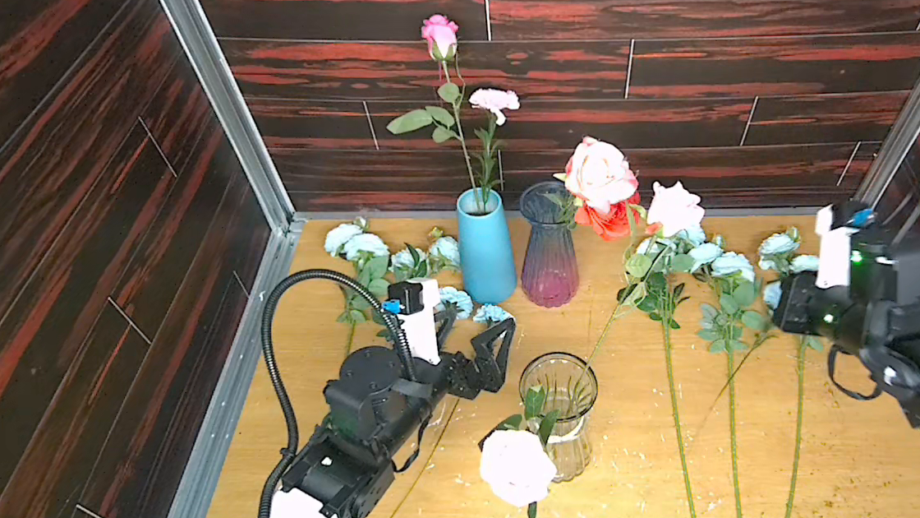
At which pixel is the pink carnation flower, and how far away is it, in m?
(499, 100), 0.904 m
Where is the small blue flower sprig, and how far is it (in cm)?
(376, 265), 109.3 cm
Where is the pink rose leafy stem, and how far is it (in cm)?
(595, 170), 67.2 cm
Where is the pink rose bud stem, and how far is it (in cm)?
(440, 32), 86.1 cm
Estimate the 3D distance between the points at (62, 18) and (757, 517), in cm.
108.4
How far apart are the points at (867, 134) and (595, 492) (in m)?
0.81
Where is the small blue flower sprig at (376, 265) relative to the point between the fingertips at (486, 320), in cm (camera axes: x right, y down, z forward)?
-23.1, -7.1, 34.7
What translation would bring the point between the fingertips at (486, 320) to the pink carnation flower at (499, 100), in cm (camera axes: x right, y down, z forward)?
0.5, -31.6, 15.8
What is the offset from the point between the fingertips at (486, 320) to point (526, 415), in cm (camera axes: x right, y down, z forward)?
5.2, 8.4, -14.1
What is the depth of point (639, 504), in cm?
86.2
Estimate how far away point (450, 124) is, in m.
0.91
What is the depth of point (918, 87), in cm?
101.5
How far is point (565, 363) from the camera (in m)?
0.78
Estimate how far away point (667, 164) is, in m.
1.14
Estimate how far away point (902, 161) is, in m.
1.12
